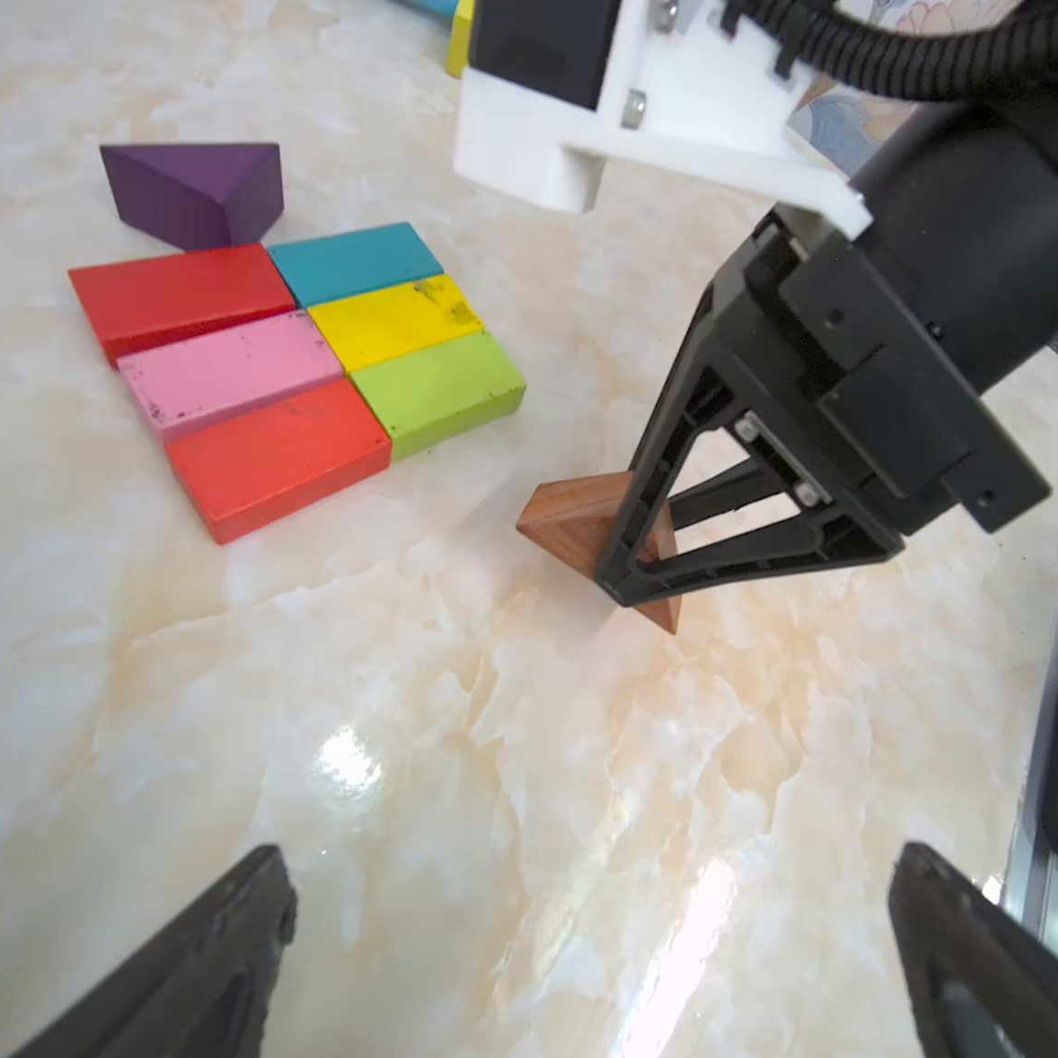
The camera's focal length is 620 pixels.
Prompt: Longest side of the yellow block at x=380, y=325 — how long? Report lengths in m.
Response: 0.057 meters

Prompt: which one closer to camera, the yellow block at x=380, y=325 or the rectangle at x=204, y=378?
Response: the rectangle

